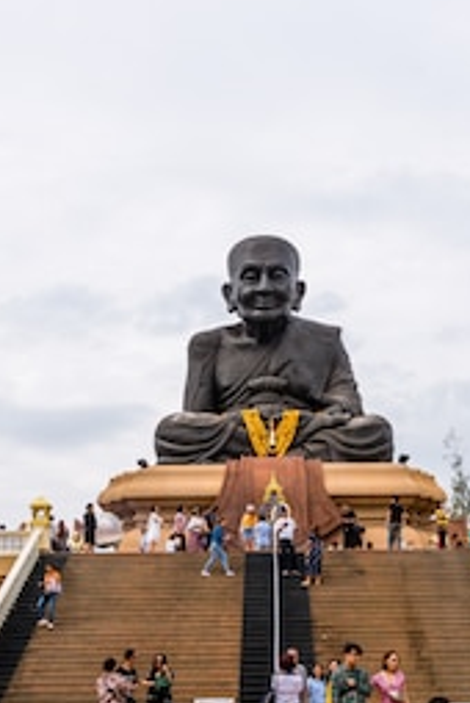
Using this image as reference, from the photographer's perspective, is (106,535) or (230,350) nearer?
(106,535)

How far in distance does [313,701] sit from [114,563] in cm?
694

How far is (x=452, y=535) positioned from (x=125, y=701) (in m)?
14.5

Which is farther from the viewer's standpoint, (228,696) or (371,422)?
(371,422)

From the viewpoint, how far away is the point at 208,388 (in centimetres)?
3128

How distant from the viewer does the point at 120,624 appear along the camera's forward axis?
17522mm

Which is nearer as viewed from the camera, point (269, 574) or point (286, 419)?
point (269, 574)

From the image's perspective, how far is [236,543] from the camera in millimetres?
23358

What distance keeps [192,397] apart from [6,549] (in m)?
11.6

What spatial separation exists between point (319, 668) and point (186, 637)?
2.83 metres

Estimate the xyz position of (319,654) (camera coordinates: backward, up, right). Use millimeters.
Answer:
(-16234, -4171, 1157)

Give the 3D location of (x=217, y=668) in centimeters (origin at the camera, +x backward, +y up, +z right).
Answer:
(-1604, -430, -24)

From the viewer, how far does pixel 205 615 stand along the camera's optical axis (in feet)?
58.3

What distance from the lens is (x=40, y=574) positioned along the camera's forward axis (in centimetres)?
1951

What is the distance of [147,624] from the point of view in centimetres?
1753

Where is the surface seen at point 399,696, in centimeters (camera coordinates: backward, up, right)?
(-1106, -324, 154)

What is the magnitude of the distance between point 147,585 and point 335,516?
655 cm

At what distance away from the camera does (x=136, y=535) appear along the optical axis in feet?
83.6

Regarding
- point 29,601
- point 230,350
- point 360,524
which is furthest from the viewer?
point 230,350

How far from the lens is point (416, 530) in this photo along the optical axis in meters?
25.6

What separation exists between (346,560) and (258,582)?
170 centimetres

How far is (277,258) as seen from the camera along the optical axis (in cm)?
3177

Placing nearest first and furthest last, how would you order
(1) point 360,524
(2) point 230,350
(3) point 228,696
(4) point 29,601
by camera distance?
(3) point 228,696, (4) point 29,601, (1) point 360,524, (2) point 230,350
